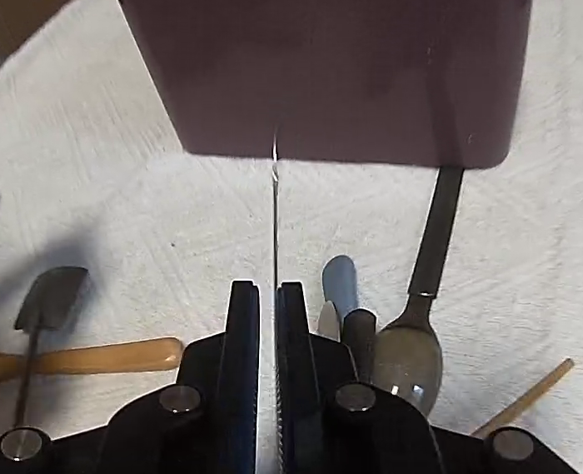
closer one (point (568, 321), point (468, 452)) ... Point (468, 452)
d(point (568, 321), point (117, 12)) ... 16.5 in
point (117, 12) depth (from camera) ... 16.0 in
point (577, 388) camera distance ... 6.6 in
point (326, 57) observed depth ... 8.0 in
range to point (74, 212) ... 10.5 in
